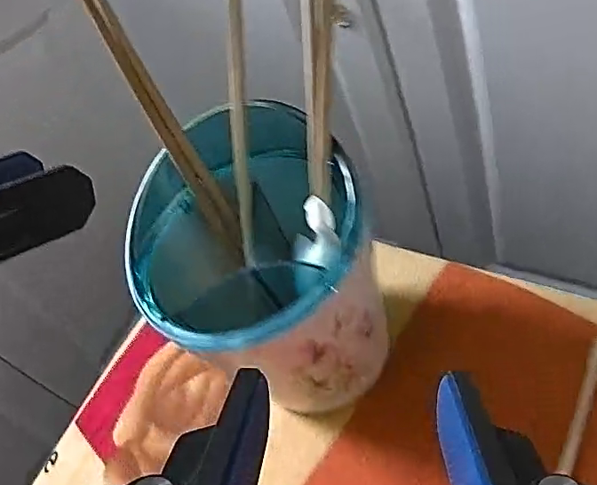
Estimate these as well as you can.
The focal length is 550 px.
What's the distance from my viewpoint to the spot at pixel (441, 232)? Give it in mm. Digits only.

751

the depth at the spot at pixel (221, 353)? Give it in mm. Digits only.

230

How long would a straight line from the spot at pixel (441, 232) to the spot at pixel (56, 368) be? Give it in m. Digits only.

0.639

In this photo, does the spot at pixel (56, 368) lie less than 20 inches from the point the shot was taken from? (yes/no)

No.

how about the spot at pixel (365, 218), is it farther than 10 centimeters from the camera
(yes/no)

Yes.

